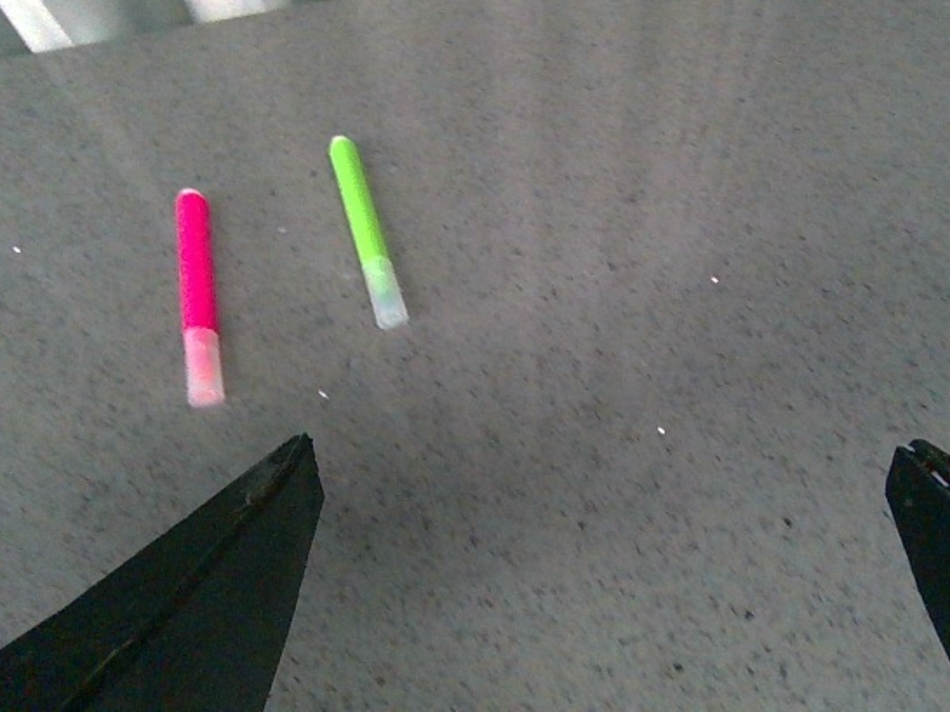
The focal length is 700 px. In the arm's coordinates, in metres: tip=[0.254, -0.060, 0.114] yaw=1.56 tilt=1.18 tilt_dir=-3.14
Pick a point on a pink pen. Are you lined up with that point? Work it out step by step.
Pink pen: pixel (194, 216)
Spot straight below the gripper: (567, 683)
Error right in the picture ≈ -0.197 m
Error up in the picture ≈ 0.219 m
Picture right, in the arm's axes = (cos(yaw), sin(yaw)) = (cos(1.56), sin(1.56)) = (0.011, 1.000)
Picture up, in the arm's axes = (-sin(yaw), cos(yaw)) = (-1.000, 0.011)
Move = error right * picture right + error up * picture up = -0.197 * (0.011, 1.000) + 0.219 * (-1.000, 0.011) = (-0.221, -0.195) m
Goal = tip + move = (0.254, -0.060) + (-0.221, -0.195) = (0.033, -0.255) m
Distance to move = sqrt((-0.221)^2 + (-0.195)^2) = 0.295 m
Lined up (within 0.02 m)? 0.295 >= 0.02, so no
